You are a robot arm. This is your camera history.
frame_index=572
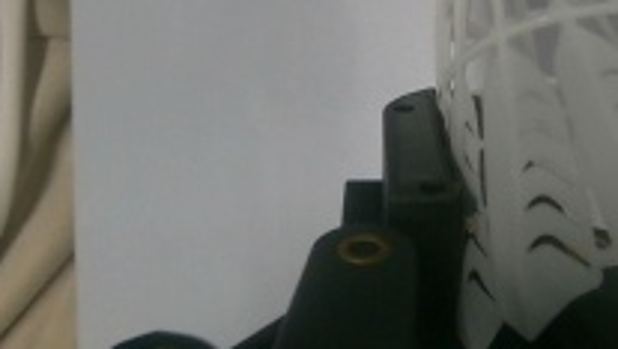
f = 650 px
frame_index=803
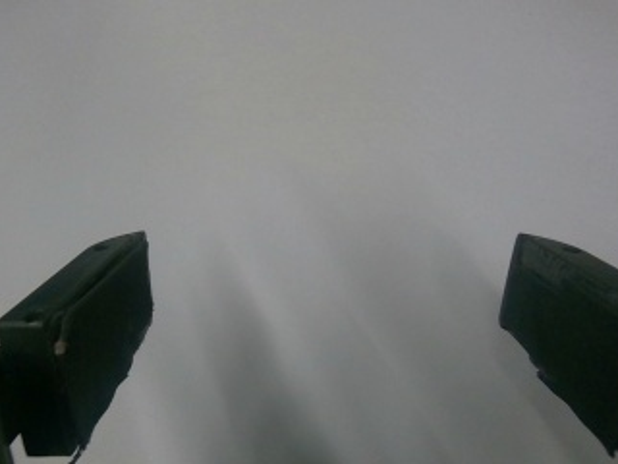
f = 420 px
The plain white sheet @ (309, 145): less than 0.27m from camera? Yes
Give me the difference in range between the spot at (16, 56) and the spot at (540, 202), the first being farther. 0.073m
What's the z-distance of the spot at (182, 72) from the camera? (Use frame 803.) 0.230m
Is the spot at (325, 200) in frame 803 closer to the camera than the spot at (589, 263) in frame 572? No
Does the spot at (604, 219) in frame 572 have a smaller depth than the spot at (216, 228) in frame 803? Yes
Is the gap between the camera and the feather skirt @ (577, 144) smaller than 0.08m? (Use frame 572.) Yes
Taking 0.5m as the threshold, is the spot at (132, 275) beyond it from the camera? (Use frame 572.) No
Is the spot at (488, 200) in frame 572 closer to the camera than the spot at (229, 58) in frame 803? Yes
